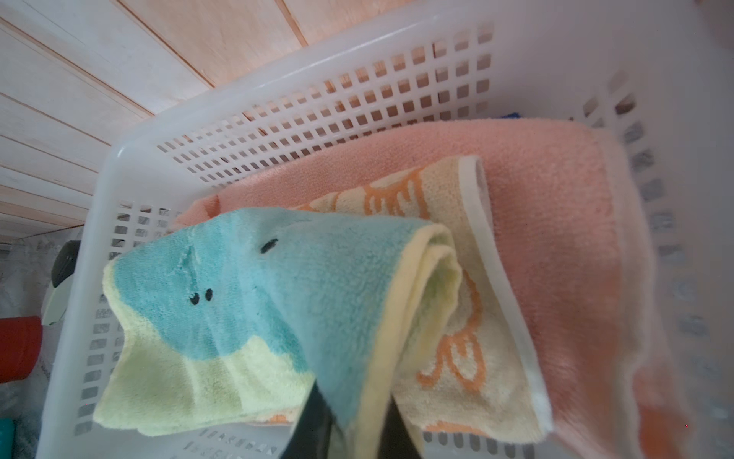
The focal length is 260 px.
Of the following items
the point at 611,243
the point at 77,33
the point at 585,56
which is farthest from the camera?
the point at 77,33

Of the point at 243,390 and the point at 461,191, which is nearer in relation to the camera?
the point at 461,191

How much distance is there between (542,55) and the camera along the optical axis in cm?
12.0

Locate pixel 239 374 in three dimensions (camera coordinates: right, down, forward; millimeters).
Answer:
(-63, 80, 147)

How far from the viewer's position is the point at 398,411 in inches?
2.67

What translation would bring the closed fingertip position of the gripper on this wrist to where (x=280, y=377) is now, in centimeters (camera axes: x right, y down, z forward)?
(-3.4, 2.1, 3.5)

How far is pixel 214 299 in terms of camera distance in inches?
6.80

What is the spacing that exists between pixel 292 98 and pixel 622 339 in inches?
7.20

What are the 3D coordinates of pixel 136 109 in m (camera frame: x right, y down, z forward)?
(-0.159, -0.080, 0.191)

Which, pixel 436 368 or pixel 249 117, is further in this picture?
pixel 249 117

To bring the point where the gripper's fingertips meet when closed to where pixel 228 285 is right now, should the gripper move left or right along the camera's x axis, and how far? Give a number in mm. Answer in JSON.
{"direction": "left", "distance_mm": 76}

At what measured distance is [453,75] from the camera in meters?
0.141

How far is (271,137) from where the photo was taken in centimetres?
19.2

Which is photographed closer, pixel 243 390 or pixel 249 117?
pixel 243 390

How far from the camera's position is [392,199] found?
12.1 centimetres

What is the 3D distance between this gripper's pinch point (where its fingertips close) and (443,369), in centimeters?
5.1

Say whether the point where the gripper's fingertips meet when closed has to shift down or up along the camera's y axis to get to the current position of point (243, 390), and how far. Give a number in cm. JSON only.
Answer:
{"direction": "down", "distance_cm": 3.7}

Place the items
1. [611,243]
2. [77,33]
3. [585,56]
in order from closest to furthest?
[611,243] → [585,56] → [77,33]

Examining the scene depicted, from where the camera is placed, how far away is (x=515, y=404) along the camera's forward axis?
4.16 inches

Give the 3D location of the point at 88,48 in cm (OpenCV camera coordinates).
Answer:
(-14.8, -9.4, 14.5)

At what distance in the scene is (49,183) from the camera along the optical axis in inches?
11.70

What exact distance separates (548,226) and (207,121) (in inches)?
8.24

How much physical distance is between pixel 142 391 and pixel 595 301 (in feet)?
0.782

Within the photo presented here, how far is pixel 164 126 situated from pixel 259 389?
0.184 metres

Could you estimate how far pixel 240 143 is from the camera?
0.659ft

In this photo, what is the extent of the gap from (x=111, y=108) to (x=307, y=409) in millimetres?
239

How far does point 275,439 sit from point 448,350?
16.5 cm
